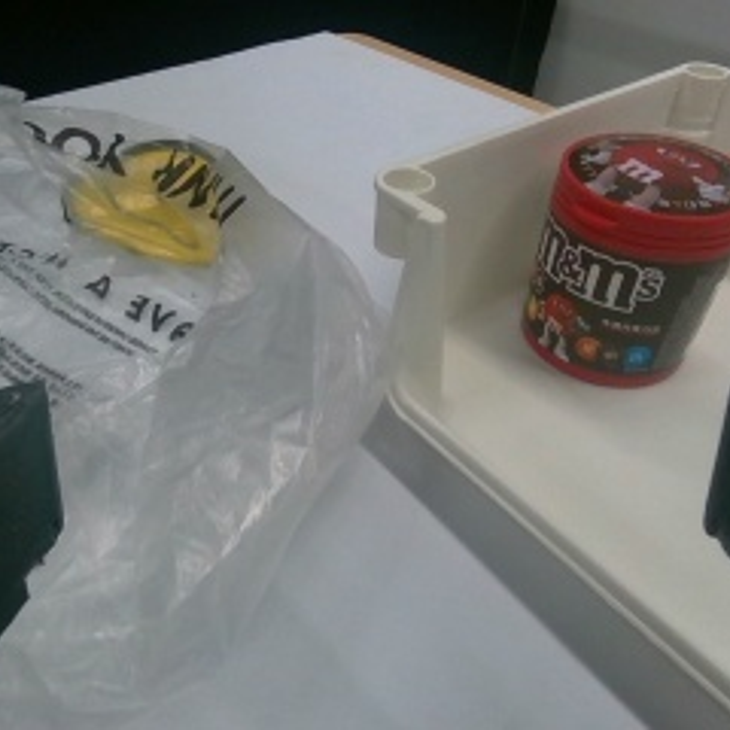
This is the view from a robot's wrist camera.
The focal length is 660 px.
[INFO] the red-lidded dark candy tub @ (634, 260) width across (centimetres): 6.0
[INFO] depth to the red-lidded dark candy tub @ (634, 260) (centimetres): 21.4
